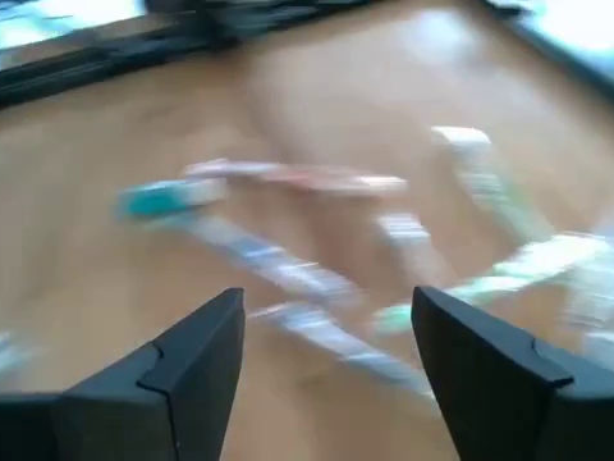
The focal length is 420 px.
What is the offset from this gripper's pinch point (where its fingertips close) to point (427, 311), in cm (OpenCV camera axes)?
(2.0, 0.0, -1.3)

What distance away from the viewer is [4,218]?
43.4cm

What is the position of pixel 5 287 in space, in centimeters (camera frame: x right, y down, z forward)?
(-28.4, 5.4, 37.9)

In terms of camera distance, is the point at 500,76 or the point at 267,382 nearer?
the point at 267,382

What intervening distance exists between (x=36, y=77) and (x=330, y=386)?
0.58m

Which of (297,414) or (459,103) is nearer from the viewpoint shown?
(297,414)

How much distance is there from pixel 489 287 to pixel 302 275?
15.0 cm

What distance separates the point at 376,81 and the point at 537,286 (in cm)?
31.0

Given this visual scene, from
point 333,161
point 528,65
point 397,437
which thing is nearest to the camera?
point 397,437

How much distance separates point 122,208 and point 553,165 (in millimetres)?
434

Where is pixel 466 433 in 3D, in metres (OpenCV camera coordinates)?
(0.031, 0.040, 0.082)

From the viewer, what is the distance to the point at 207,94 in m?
0.53

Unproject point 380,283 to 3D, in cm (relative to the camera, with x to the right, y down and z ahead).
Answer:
(6.1, 4.4, 34.6)

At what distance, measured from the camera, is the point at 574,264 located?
33.5 centimetres

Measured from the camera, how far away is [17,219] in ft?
1.42

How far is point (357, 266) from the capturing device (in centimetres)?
35.7

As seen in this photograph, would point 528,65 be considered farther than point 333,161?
Yes

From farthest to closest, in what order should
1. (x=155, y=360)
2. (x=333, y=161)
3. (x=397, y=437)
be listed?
(x=333, y=161) → (x=397, y=437) → (x=155, y=360)

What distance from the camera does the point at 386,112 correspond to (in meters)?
0.48

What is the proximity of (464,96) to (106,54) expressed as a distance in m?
0.49

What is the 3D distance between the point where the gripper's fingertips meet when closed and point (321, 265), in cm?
25.2

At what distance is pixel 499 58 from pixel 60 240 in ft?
1.80

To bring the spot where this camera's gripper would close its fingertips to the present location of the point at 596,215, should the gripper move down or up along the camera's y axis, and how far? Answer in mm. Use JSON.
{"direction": "up", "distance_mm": 31}

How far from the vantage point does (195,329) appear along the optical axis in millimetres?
78

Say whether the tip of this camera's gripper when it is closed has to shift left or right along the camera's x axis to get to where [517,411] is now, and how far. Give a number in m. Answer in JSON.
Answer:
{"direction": "right", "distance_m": 0.025}

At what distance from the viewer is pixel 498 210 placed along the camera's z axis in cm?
37.9

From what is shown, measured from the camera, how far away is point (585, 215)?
14.44 inches
